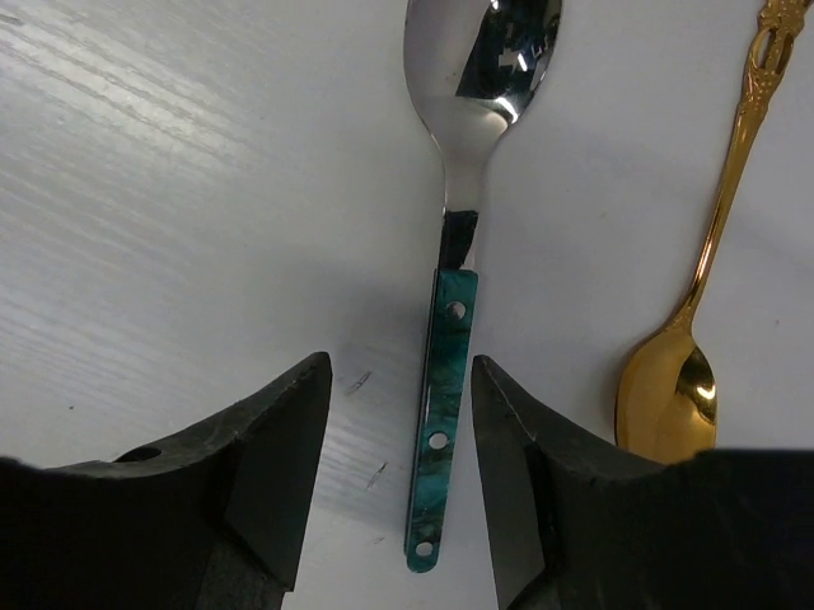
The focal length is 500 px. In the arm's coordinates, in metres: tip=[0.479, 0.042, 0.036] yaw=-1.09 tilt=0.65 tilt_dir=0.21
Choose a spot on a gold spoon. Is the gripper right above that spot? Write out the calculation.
Gold spoon: pixel (668, 393)
Spot straight below the gripper: (391, 347)
Error right in the picture ≈ 0.096 m
Error up in the picture ≈ -0.020 m
Picture right, in the arm's axes = (cos(yaw), sin(yaw)) = (cos(-1.09), sin(-1.09)) = (0.462, -0.887)
Picture up, in the arm's axes = (-sin(yaw), cos(yaw)) = (0.887, 0.462)
Move = error right · picture right + error up · picture up = 0.096 · (0.462, -0.887) + (-0.020) · (0.887, 0.462) = (0.027, -0.094) m
Goal = tip + move = (0.479, 0.042) + (0.027, -0.094) = (0.506, -0.052) m
Length of the move = √(0.027² + (-0.094)²) = 0.098 m
Lined up (within 0.02 m)? 0.098 ≥ 0.02, so no
